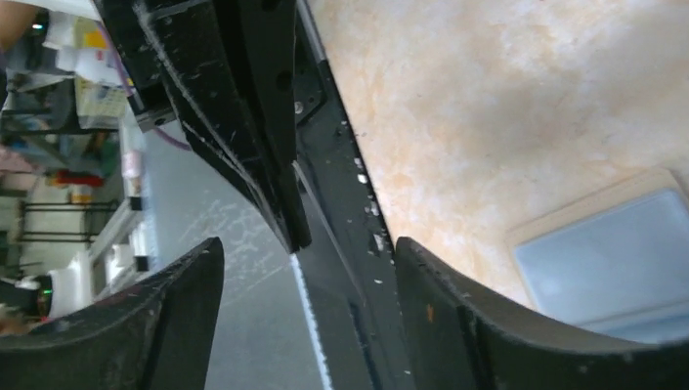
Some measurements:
Relative to the camera, the spot at pixel 305,195 sits at a depth of 0.457 metres.
The direct distance between the spot at pixel 502,176 and the spot at pixel 162,241 works out to 0.595 metres.
The distance between the camera and the spot at pixel 162,241 comes out to 0.713 metres.
The spot at pixel 502,176 appears at a camera distance of 0.310 metres.
From where the picture was taken, the spot at pixel 70,240 is about 3.468 metres away.
The camera is separated from the spot at pixel 322,125 by 0.445 metres.
The picture puts the spot at pixel 77,207 at a depth of 3.461 metres.
